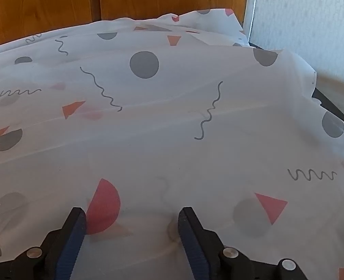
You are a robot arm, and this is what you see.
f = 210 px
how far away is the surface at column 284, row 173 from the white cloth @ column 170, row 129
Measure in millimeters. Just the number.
106

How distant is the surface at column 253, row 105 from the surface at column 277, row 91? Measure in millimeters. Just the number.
35

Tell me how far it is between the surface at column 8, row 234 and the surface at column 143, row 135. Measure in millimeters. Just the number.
126

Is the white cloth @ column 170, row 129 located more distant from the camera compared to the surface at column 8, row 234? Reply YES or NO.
YES

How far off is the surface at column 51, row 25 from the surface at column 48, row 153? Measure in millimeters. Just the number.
333

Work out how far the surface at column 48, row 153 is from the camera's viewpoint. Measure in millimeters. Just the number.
143

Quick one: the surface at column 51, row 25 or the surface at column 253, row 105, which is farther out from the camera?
surface at column 51, row 25

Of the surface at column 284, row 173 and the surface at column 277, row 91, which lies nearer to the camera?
surface at column 284, row 173

